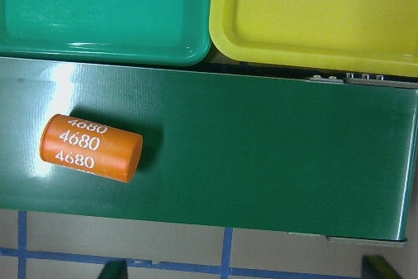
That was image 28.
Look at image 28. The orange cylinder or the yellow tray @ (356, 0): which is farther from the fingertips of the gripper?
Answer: The yellow tray.
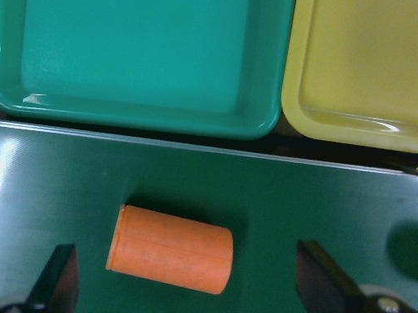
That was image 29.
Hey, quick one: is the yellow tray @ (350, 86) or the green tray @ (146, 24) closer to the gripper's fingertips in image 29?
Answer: The green tray.
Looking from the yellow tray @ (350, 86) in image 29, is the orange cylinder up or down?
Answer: Down.
